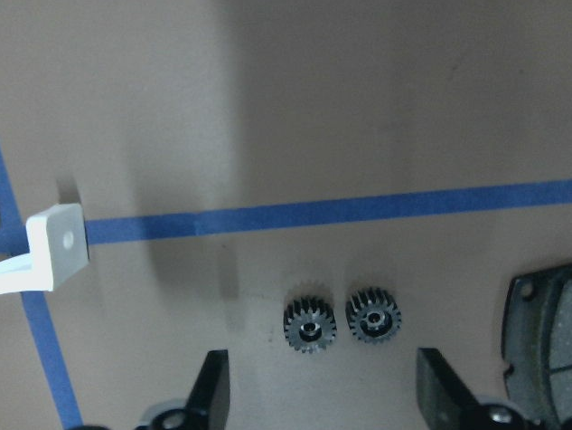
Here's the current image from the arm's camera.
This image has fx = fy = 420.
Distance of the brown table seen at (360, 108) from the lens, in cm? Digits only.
15
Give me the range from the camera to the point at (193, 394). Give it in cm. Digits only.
12
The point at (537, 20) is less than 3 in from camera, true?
nope
